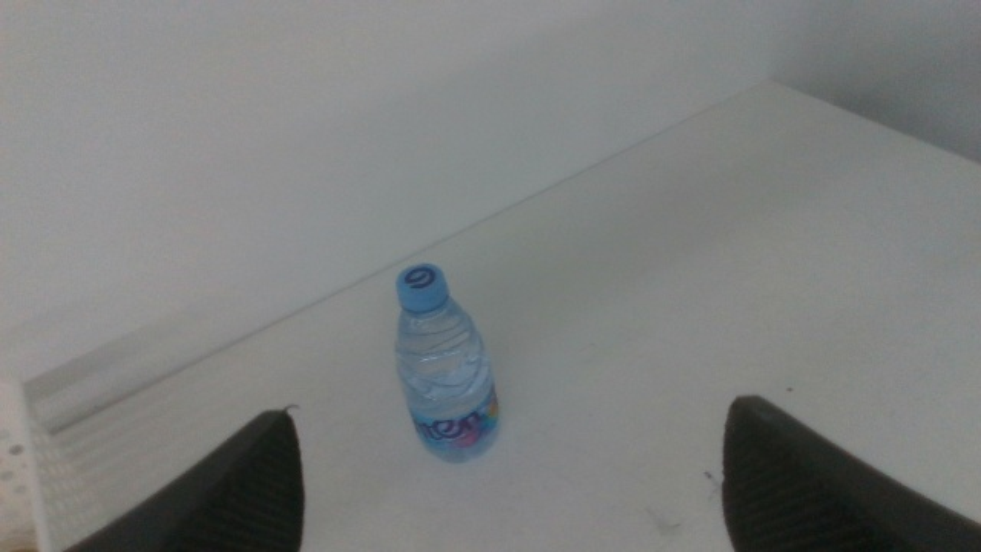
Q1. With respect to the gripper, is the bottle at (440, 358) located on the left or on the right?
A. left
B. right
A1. A. left

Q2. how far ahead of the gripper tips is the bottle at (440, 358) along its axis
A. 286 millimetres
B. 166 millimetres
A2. A. 286 millimetres

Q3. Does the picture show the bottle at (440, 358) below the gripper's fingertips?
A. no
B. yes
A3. A. no

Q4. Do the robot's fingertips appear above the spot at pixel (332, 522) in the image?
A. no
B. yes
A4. B. yes

